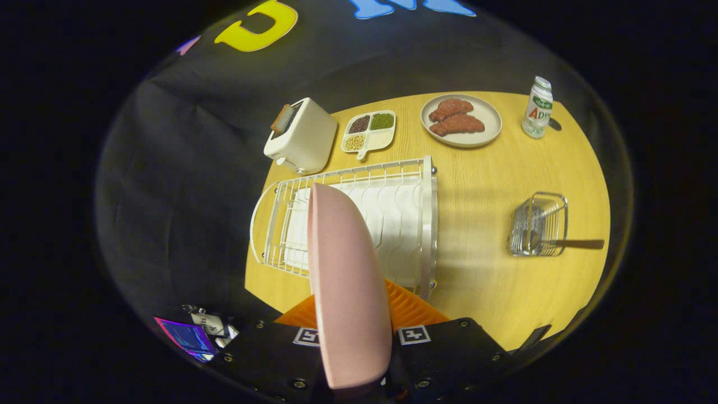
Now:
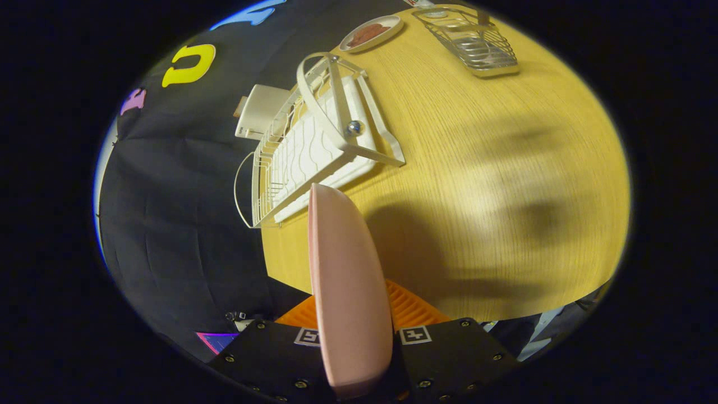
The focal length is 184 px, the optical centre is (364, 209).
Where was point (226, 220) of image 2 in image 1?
[205, 211]
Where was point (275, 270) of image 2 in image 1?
[258, 290]
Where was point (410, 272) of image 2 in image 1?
hidden
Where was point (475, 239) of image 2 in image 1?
hidden
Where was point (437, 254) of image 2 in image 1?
hidden
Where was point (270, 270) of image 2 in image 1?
[248, 286]
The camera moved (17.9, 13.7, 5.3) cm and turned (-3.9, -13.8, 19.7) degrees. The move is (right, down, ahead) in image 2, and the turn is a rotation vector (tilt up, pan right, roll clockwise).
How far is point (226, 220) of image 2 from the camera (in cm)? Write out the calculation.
Same point in image 1: (205, 211)
Lens distortion: too large to triangulate
Depth: about 77.1 cm
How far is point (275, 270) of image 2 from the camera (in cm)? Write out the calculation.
Same point in image 1: (258, 290)
Lens distortion: too large to triangulate
Depth: about 52.0 cm
